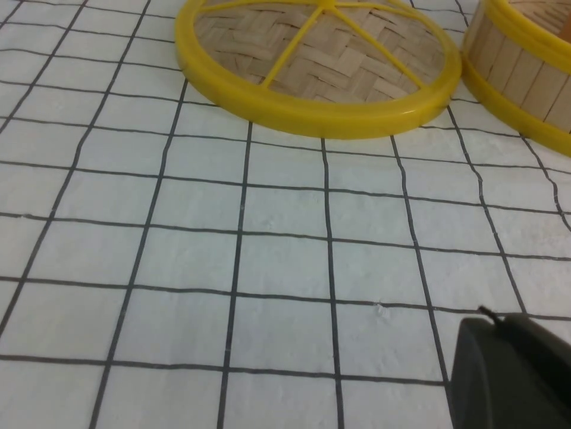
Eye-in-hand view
> Give a pixel on the white cloth, and its distance along the optical axis in mm. Don't guess: give 'absent' if it isn't shown.
(x=188, y=249), 271 mm
